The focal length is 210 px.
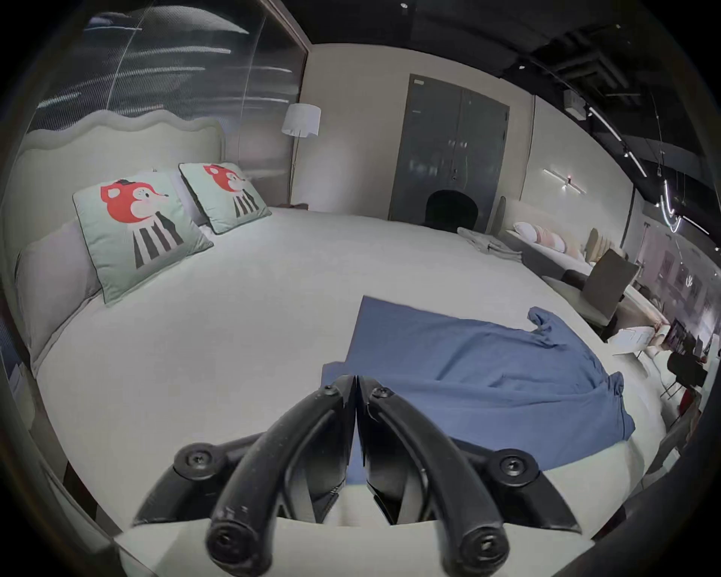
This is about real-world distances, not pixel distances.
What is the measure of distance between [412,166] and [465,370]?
2.77 meters

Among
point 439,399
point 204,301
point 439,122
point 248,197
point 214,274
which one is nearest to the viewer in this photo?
point 439,399

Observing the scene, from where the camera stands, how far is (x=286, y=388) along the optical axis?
25.1cm

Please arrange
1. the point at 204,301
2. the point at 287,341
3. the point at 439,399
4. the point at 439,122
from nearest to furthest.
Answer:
1. the point at 439,399
2. the point at 287,341
3. the point at 204,301
4. the point at 439,122

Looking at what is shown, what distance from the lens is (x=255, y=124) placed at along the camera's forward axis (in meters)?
1.42

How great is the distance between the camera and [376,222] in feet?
3.77

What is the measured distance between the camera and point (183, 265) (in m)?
0.48

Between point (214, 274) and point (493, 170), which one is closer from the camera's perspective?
point (214, 274)

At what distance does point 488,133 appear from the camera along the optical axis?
2044mm

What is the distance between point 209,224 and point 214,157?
0.73 meters

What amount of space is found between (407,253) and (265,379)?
64.2cm

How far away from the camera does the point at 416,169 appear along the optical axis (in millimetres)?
2441

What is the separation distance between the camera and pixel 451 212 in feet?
5.89

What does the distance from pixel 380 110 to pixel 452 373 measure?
2970mm

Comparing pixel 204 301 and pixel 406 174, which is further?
pixel 406 174

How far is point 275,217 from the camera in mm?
1032

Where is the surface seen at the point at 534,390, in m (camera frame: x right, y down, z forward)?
(0.303, 0.178, 0.262)

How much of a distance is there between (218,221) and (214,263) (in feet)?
1.14

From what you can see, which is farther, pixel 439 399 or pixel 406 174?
pixel 406 174

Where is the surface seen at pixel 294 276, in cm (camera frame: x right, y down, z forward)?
(-16.3, -2.9, 51.0)

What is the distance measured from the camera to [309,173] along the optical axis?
2.51 meters

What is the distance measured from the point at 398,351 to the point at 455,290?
0.31 meters

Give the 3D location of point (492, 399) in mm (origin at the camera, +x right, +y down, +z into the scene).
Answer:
(196, 166, 250)
